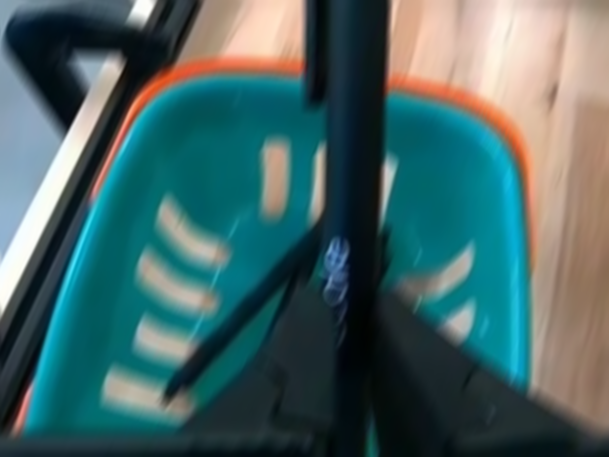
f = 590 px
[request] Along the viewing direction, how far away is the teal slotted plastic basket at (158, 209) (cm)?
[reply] 26.6
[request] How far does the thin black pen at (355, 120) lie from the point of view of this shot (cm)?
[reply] 9.0
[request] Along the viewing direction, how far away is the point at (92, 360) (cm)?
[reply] 22.8
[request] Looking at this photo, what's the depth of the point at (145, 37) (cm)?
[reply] 33.5
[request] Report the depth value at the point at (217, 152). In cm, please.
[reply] 28.2
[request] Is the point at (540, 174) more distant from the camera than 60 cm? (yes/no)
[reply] No
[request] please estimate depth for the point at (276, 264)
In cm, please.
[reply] 31.0
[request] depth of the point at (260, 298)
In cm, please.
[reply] 30.2
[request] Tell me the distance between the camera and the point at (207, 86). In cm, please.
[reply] 25.5
